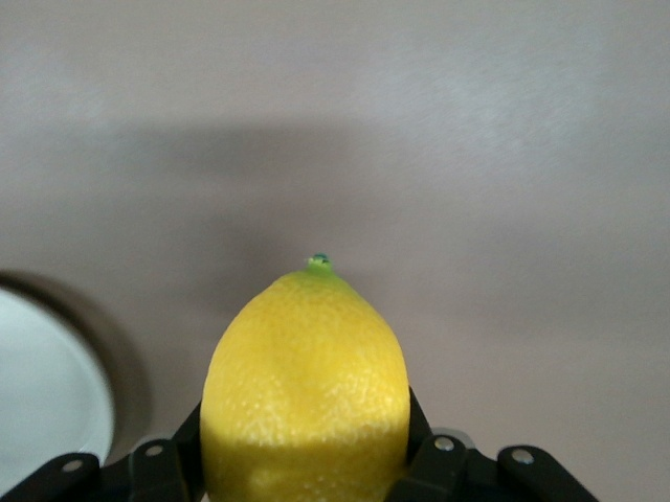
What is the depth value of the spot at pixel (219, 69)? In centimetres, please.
24.7 centimetres from the camera.
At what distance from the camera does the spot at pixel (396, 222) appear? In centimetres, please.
Its depth is about 26.8 centimetres.
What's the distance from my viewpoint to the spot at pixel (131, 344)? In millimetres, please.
Around 306 millimetres.
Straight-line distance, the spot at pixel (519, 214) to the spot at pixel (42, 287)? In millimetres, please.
Estimated: 342 millimetres.
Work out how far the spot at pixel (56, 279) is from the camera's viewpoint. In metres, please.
It's roughly 0.294 metres from the lens.
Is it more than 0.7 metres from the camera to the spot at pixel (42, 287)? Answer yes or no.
no
